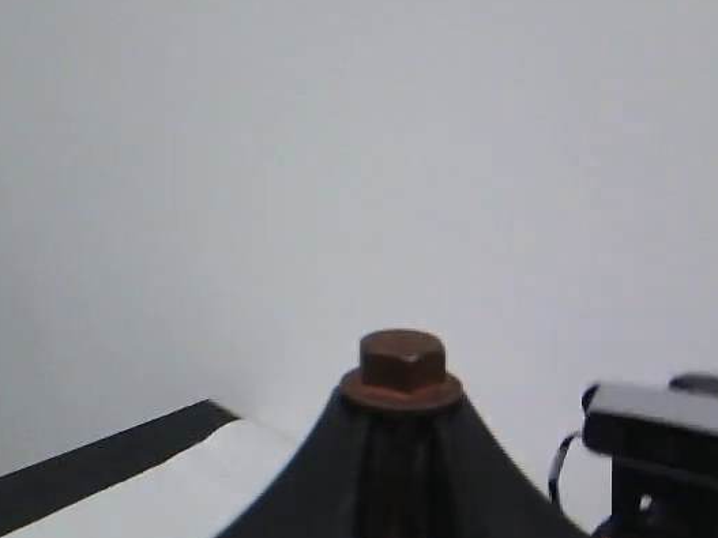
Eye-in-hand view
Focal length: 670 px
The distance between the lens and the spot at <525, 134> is 24 inches.
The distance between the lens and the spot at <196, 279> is 31 inches.
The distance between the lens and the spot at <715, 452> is 10 inches.
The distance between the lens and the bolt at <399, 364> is 4 inches.
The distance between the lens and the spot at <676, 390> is 11 inches.
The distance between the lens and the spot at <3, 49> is 34 inches.
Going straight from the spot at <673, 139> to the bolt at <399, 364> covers 21 inches.
